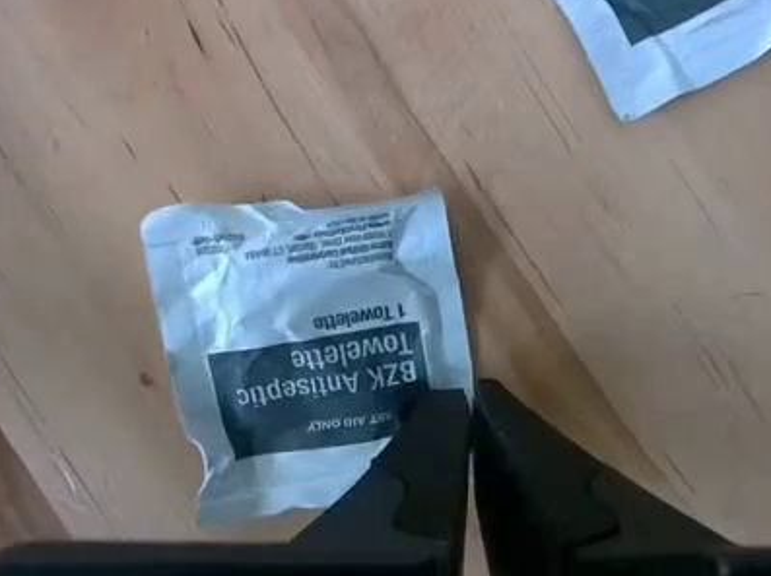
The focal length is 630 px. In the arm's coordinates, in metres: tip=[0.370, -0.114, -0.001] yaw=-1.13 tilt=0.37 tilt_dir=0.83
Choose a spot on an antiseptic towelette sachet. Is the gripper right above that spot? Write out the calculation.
Antiseptic towelette sachet: pixel (305, 373)
Where the gripper would land: (479, 421)
Gap right in the picture: about -0.025 m
Gap up in the picture: about 0.011 m
Picture right, in the arm's axes = (cos(yaw), sin(yaw)) = (cos(-1.13), sin(-1.13)) = (0.427, -0.904)
Picture up, in the arm's axes = (-sin(yaw), cos(yaw)) = (0.904, 0.427)
Move = gap right * picture right + gap up * picture up = -0.025 * (0.427, -0.904) + 0.011 * (0.904, 0.427) = (-0.001, 0.027) m
New position = tip + move = (0.370, -0.114) + (-0.001, 0.027) = (0.369, -0.087) m
Distance to move = sqrt((-0.001)^2 + 0.027^2) = 0.027 m
Lined up (within 0.02 m)? 0.027 >= 0.02, so no
